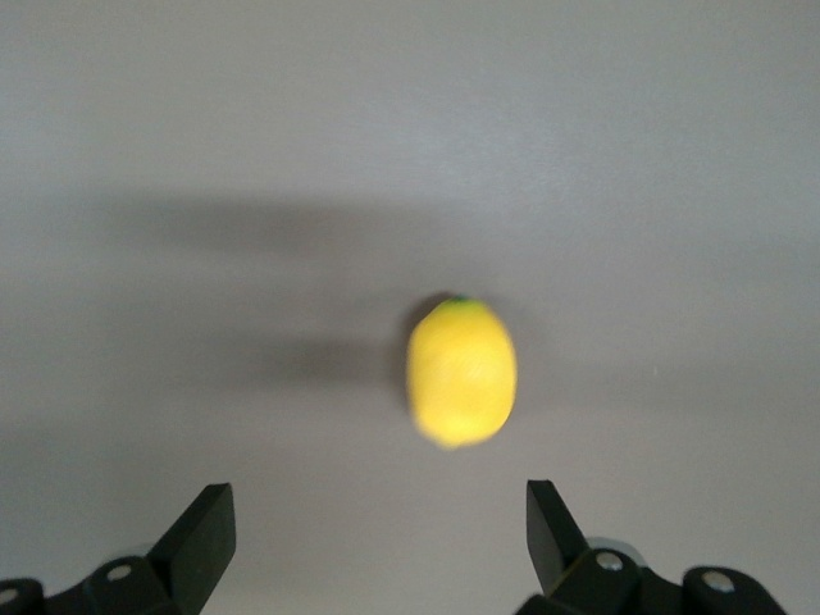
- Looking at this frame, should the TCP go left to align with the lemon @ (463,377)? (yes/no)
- no
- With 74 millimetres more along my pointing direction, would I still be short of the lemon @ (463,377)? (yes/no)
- yes
